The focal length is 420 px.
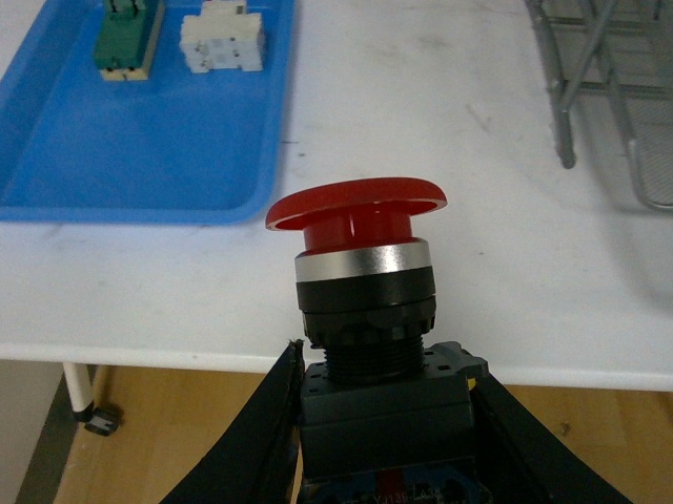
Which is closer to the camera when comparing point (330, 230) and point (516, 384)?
point (330, 230)

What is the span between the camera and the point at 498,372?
0.302 m

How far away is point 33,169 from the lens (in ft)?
1.262

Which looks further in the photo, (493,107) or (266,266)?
(493,107)

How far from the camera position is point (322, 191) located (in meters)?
0.081

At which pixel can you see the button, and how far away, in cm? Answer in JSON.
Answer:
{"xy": [363, 303], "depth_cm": 7.9}

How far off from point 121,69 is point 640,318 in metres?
0.519

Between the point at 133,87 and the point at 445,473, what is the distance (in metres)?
0.467

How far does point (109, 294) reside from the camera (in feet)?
1.080

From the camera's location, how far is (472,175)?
0.377 meters

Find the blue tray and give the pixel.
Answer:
(146, 137)

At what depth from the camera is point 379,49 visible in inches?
17.68

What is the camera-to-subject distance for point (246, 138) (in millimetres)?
393

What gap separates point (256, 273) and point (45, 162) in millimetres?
237

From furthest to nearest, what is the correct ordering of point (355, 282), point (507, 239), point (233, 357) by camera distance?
1. point (507, 239)
2. point (233, 357)
3. point (355, 282)

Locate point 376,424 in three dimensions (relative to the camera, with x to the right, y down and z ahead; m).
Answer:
(0.007, 0.030, 0.076)

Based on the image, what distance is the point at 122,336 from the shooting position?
31.4 centimetres

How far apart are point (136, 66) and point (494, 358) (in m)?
0.428

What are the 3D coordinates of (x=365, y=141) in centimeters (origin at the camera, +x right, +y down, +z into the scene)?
(2.7, -11.0, 39.4)
